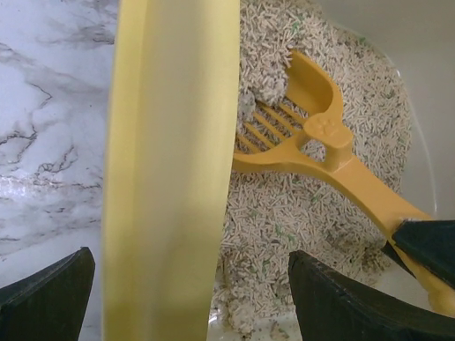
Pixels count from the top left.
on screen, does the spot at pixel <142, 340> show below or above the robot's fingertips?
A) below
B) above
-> A
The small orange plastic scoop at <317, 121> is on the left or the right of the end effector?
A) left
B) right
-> B
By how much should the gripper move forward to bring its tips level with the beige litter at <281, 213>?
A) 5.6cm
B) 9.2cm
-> B
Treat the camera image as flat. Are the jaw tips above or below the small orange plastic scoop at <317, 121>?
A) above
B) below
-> B
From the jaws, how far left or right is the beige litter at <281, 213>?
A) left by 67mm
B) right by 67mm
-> B
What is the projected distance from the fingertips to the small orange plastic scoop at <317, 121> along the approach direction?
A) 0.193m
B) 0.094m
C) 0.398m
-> B
